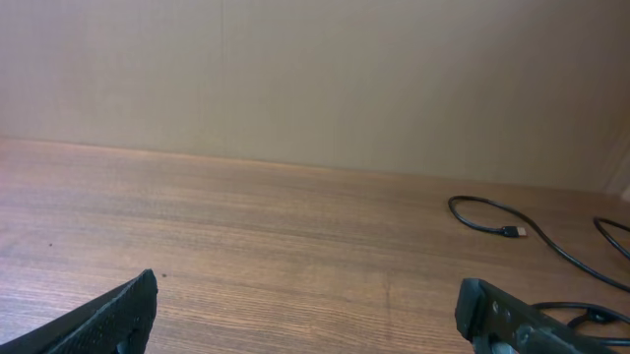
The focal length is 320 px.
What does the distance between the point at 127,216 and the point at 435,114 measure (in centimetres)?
53.0

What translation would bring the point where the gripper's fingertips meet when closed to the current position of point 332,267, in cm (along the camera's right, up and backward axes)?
(2.4, -7.4, -28.2)

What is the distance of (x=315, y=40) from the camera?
0.546 m

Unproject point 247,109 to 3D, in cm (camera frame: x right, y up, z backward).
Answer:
(-12.2, 12.7, -60.9)

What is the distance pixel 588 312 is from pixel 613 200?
1.236 ft

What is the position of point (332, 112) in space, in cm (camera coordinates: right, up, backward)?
(3.8, 11.9, -59.7)

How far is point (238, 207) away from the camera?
1.591 ft

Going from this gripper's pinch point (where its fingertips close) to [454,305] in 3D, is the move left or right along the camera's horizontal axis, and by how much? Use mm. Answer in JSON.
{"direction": "right", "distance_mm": 151}

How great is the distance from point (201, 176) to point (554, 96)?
24.95 inches

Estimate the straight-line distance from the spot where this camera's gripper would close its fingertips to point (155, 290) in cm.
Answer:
4.7

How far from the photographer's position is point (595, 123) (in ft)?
1.838

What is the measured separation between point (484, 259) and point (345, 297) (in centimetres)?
20.2

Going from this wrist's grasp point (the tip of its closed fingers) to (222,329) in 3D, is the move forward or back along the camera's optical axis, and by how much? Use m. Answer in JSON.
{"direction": "forward", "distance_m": 0.198}

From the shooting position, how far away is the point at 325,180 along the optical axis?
0.587m

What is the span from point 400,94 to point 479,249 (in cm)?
29.2

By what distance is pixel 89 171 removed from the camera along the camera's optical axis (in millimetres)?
562

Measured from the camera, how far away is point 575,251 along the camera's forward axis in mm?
436

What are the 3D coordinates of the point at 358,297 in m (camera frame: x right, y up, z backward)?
(0.050, -0.129, -0.339)

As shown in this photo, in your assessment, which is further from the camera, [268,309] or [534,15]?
[534,15]

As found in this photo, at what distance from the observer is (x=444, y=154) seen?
2.006ft

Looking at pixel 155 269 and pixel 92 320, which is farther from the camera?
pixel 155 269

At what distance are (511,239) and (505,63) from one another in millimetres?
295

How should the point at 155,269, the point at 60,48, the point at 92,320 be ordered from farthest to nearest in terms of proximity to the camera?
the point at 60,48
the point at 155,269
the point at 92,320

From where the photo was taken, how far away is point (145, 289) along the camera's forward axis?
3.48 inches

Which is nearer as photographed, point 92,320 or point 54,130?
point 92,320

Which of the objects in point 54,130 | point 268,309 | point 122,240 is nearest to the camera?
point 268,309

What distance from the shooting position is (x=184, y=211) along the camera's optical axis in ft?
1.524
